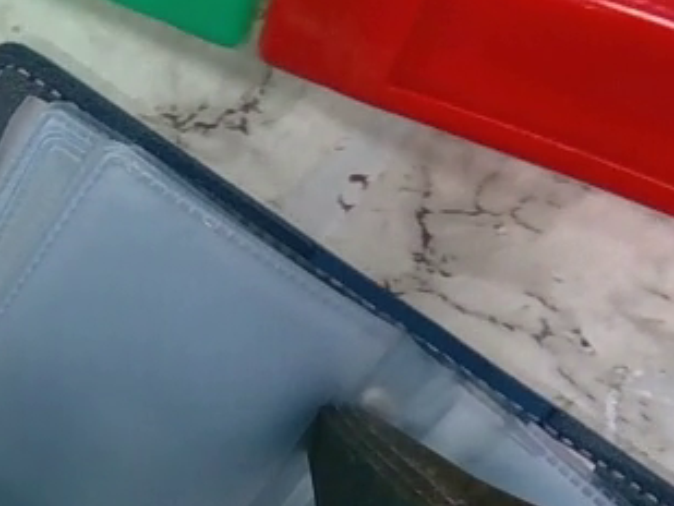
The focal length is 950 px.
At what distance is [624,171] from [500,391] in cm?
5.1

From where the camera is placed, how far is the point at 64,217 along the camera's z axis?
144 mm

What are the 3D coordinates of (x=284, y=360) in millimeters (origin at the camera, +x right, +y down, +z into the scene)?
(-9, 17, 149)

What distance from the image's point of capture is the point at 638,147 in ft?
0.36

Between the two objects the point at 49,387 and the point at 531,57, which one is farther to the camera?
the point at 49,387

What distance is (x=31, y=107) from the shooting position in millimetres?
144

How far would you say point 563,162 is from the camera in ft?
0.37

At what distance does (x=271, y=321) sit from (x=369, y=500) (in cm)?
3.4

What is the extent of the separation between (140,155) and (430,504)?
0.229ft

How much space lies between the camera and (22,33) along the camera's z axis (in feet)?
0.47

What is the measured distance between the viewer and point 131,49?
0.14 meters

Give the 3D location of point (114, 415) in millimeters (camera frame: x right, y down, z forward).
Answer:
(-36, 27, 150)

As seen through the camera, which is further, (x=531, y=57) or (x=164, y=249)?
(x=164, y=249)

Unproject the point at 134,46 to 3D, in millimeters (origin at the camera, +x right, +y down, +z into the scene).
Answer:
(-31, -32, 144)

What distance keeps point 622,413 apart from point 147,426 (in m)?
0.07

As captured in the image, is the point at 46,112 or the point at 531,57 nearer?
the point at 531,57

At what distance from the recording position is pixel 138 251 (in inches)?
5.70

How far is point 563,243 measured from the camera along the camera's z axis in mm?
150

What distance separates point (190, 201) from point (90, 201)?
0.02m

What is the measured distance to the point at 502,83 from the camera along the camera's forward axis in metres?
0.11

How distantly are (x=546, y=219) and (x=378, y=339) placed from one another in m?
0.03
